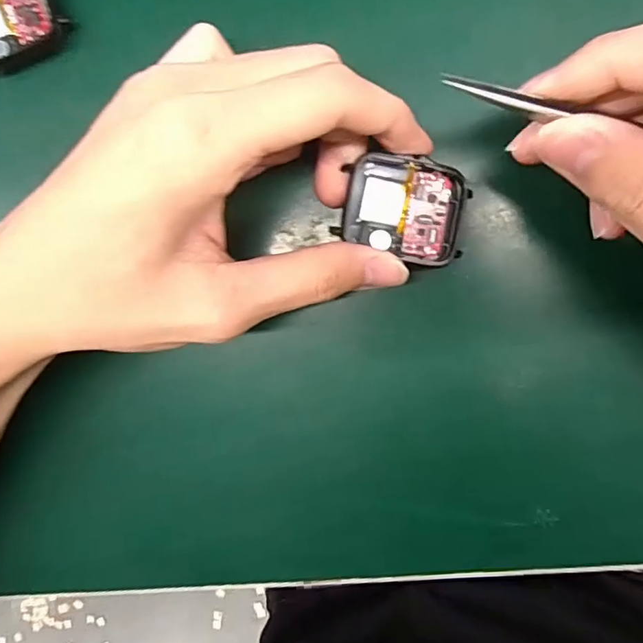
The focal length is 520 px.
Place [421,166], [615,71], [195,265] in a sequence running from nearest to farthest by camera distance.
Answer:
[615,71] < [195,265] < [421,166]

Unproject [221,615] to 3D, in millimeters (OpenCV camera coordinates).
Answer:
(-199, 578, 1062)

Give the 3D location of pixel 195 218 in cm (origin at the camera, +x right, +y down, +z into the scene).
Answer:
(-3.7, -3.0, 14.8)

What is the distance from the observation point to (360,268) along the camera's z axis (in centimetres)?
17.7

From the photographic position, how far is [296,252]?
17.2 centimetres

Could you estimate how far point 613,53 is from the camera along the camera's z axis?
128 millimetres

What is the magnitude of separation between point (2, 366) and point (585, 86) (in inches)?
7.55

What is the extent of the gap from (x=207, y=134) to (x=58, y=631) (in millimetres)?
1312

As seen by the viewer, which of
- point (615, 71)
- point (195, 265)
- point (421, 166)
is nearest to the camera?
point (615, 71)

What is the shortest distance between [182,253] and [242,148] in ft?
0.124

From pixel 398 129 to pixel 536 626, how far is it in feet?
1.112

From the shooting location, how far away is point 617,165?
0.140m

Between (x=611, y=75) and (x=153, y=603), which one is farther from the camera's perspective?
(x=153, y=603)

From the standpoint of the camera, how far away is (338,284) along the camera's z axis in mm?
175

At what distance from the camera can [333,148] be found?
183 mm

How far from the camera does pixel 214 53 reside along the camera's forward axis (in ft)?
0.583

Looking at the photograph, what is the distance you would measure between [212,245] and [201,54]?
72 millimetres

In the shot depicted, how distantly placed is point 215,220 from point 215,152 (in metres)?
0.027

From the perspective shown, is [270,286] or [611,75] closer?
[611,75]

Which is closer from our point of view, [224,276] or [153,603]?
[224,276]

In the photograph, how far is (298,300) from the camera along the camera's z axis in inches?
6.73

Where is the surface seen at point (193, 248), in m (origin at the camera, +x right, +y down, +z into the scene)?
(-0.040, -0.023, 0.158)

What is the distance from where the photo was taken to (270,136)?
14.3 centimetres
